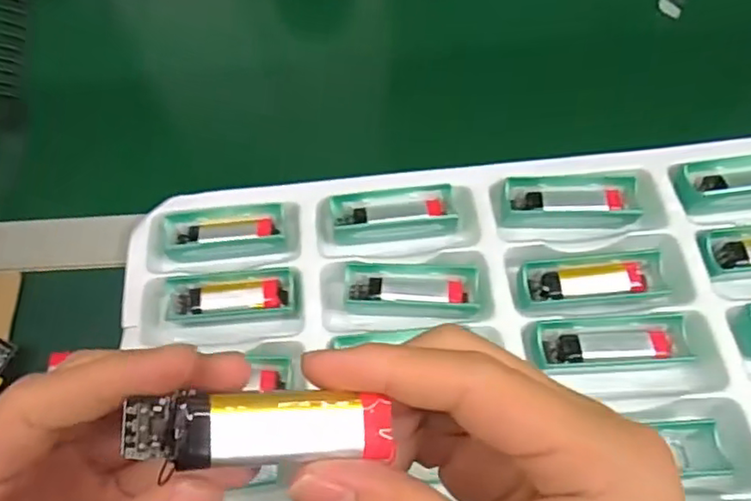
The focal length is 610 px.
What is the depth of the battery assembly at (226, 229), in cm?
40.3
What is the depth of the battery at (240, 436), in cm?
15.2
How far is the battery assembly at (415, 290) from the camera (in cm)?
36.9
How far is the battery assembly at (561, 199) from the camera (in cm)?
38.7
